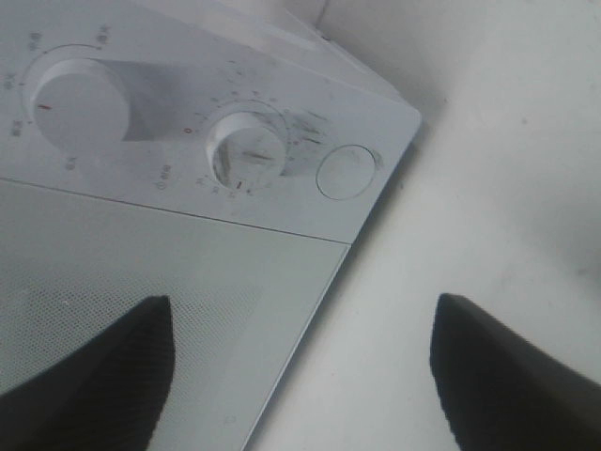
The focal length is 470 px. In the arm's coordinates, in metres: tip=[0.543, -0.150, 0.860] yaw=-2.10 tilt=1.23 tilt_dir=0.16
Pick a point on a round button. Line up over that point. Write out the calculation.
Round button: at (347, 171)
Spot straight below the gripper: (581, 362)
Offset right in the picture ≈ -0.078 m
Offset up in the picture ≈ 0.109 m
Picture right, in the arm's axes = (cos(yaw), sin(yaw)) = (cos(-2.10), sin(-2.10)) = (-0.505, -0.863)
Picture up, in the arm's axes = (-sin(yaw), cos(yaw)) = (0.863, -0.505)
Move = offset right * picture right + offset up * picture up = -0.078 * (-0.505, -0.863) + 0.109 * (0.863, -0.505) = (0.133, 0.012) m
Goal = tip + move = (0.543, -0.150) + (0.133, 0.012) = (0.676, -0.138) m
Distance to move = sqrt(0.133^2 + 0.012^2) = 0.134 m
Already lined up (within 0.02 m)? 0.134 >= 0.02, so no
